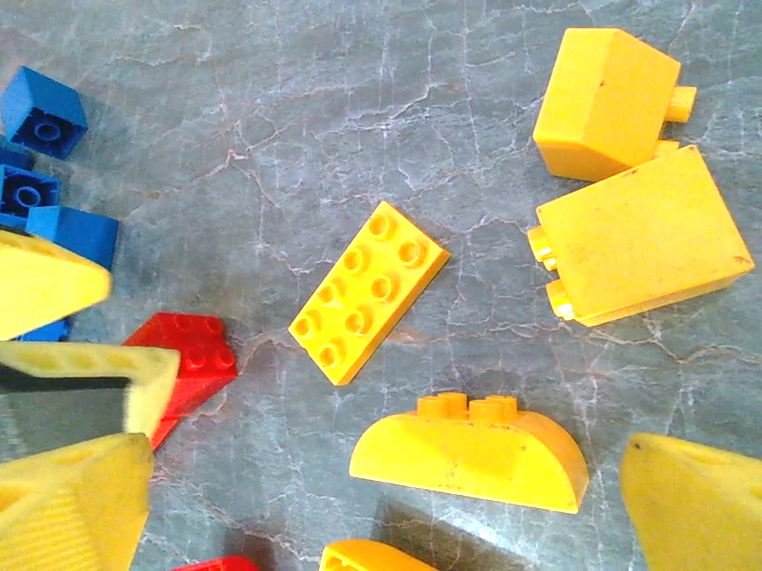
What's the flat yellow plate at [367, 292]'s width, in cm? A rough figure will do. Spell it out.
Three centimetres
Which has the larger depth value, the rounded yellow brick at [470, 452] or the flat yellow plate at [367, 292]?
The flat yellow plate
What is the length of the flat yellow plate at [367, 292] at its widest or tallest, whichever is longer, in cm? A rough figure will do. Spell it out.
Six centimetres
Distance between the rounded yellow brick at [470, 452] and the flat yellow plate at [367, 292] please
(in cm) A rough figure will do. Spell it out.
Seven centimetres
